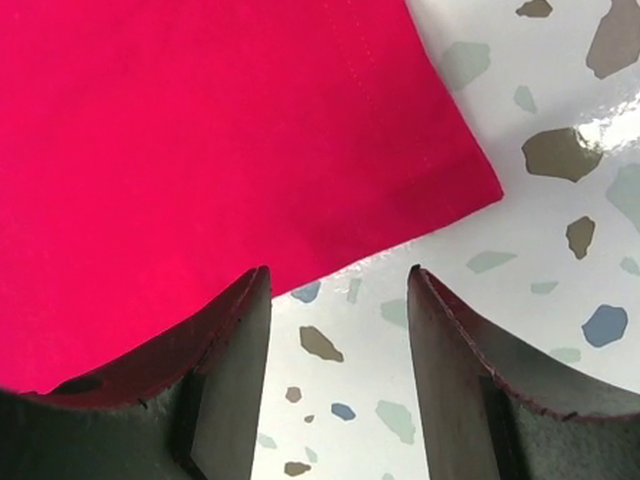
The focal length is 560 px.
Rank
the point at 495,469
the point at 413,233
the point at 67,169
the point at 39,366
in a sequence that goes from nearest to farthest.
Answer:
the point at 495,469, the point at 413,233, the point at 67,169, the point at 39,366

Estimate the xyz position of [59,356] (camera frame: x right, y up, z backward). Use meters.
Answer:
(-0.118, -0.053, -0.261)

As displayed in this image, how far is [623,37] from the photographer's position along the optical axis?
0.457 feet

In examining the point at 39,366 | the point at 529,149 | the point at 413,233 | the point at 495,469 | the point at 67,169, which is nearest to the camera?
the point at 495,469

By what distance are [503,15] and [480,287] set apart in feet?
0.275

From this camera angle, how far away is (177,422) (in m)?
0.069

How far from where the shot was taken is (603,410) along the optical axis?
1.62 inches

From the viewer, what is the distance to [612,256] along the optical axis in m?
0.163

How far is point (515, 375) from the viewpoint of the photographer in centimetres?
7.8

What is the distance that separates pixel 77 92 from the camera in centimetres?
19.9

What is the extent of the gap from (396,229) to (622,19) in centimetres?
8.7

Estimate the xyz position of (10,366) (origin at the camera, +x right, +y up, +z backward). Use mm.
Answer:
(-148, -60, -276)

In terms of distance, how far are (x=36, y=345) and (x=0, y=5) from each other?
14.8 centimetres

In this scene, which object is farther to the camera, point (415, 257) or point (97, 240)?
point (97, 240)

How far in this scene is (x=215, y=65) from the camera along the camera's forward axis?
17.8 centimetres

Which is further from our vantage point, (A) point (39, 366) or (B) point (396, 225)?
(A) point (39, 366)

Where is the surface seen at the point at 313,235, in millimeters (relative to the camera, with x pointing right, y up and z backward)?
(-2, 2, -192)

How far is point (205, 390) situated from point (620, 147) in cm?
13.0

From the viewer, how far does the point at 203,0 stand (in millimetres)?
170

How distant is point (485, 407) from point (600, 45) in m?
0.115

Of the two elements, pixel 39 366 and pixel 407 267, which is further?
pixel 39 366

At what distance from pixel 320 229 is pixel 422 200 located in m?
0.036

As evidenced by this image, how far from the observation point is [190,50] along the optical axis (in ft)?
0.586
